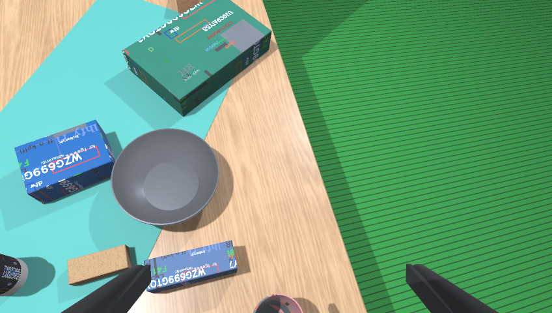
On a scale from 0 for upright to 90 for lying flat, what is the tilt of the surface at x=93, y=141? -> roughly 90 deg
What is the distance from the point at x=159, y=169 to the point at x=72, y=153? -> roughly 4.3 inches
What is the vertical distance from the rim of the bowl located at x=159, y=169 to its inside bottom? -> roughly 1.6 inches
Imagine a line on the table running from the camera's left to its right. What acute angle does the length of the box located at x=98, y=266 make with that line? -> roughly 18 deg
